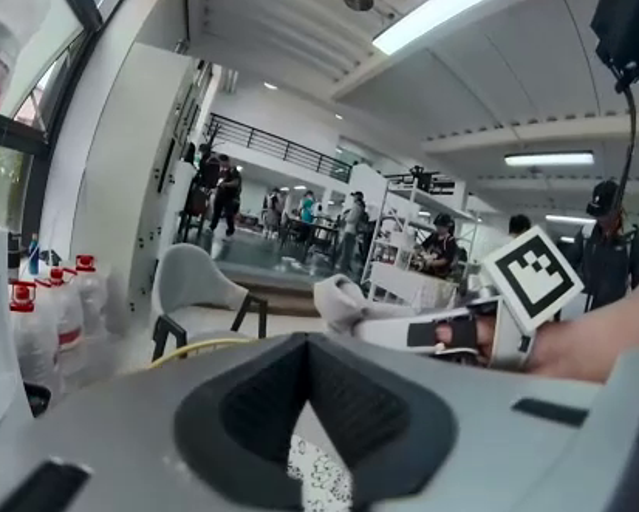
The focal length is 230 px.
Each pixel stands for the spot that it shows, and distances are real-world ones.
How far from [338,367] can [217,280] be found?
3.543 ft

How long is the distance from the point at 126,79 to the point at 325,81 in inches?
94.60

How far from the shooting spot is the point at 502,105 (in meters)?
2.019

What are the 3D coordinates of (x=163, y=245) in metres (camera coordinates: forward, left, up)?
(2.000, 1.506, 0.069)

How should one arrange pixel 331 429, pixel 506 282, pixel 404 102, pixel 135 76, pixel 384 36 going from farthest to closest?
pixel 404 102, pixel 384 36, pixel 135 76, pixel 506 282, pixel 331 429

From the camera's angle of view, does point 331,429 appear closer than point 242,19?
Yes

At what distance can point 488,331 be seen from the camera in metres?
0.162

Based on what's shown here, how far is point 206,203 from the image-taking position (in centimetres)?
290.7

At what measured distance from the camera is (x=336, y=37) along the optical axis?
1744 millimetres

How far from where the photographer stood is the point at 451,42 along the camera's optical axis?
1423 millimetres

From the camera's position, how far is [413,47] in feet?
4.633

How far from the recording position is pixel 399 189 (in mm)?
3345

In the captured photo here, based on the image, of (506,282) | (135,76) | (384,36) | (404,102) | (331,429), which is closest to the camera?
(331,429)

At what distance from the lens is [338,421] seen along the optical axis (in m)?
0.093

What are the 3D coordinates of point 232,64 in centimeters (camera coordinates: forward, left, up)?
(205.9, 101.0, 220.8)

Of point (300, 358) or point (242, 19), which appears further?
point (242, 19)

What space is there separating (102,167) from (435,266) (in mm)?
3279

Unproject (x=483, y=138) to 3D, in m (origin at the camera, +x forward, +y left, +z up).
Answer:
(2.713, -2.400, 1.619)

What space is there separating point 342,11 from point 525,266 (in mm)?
2462

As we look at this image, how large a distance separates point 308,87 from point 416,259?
2.616 m

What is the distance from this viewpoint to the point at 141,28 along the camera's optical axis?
828mm

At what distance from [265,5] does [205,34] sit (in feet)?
3.162

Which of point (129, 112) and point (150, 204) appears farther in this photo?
point (150, 204)
